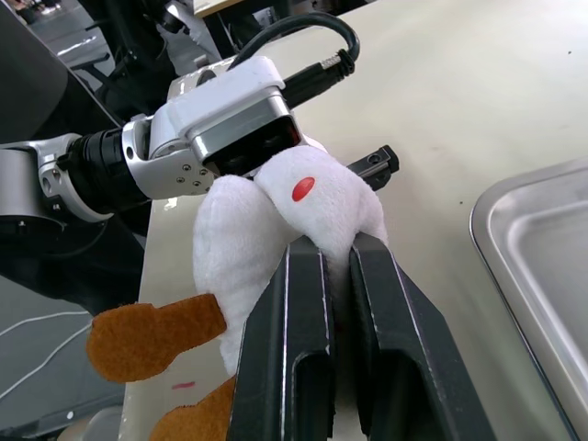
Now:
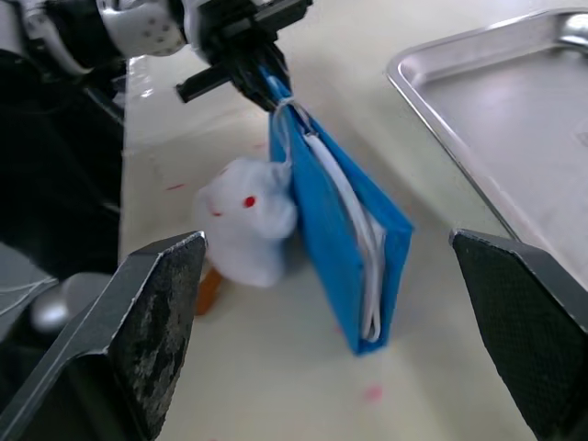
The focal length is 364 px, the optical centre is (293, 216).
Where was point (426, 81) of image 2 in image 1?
[527, 231]
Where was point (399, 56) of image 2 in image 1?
[489, 194]
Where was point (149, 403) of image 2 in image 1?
on the gripper
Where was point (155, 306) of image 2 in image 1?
on the gripper
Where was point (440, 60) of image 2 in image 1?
[552, 198]
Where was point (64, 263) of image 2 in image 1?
hidden
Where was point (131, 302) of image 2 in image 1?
on the gripper
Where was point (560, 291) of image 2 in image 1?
on the gripper
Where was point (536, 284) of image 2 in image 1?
on the gripper
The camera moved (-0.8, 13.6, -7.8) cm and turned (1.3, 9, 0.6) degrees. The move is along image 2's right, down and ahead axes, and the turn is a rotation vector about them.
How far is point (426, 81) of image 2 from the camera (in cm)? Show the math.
Same point in image 1: (527, 231)
Lens distortion: small
Corrected for the turn = (527, 231) rotated by (-1.3, -9, -0.6) degrees = (453, 236)
Parallax in y = 236 - 81 = 155 px
Pixels from centre = 236 - 216 = 20 px
Depth = (focal length · move down - pixels from centre · move ahead) / parallax = (364 · 13.6 - 20 · (-7.8)) / 155 = (4950.4 - (-156)) / 155 = 5106.4 / 155 = 32.9 cm
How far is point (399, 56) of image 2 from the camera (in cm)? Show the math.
Same point in image 1: (489, 194)
Lens distortion: small
Corrected for the turn = (489, 194) rotated by (-1.3, -9, -0.6) degrees = (420, 202)
Parallax in y = 202 - 56 = 146 px
Pixels from centre = 202 - 216 = -14 px
Depth = (focal length · move down - pixels from centre · move ahead) / parallax = (364 · 13.6 - (-14) · (-7.8)) / 146 = (4950.4 - 109.2) / 146 = 4841.2 / 146 = 33.2 cm
